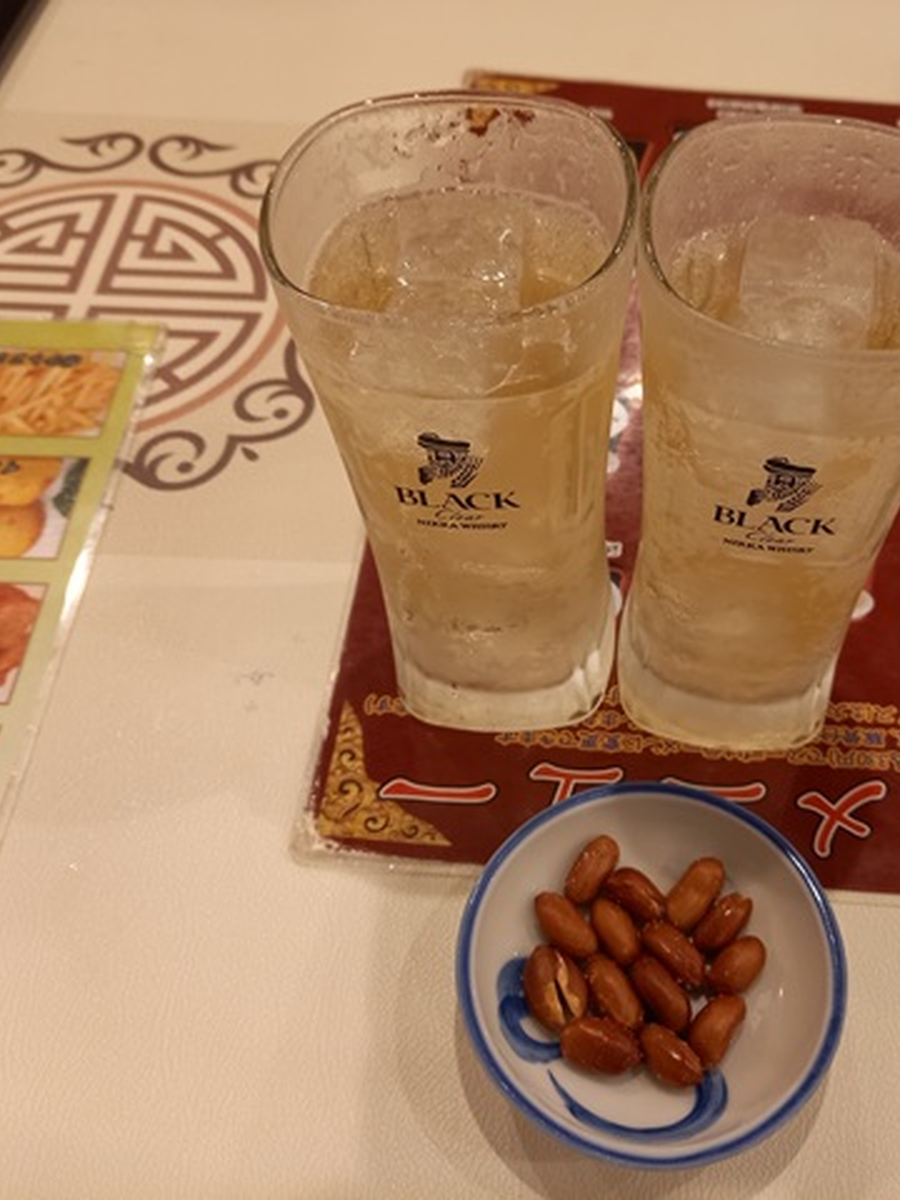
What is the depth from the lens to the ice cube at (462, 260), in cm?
24.8
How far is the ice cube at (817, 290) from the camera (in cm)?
24.6
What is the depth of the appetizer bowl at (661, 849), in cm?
27.1
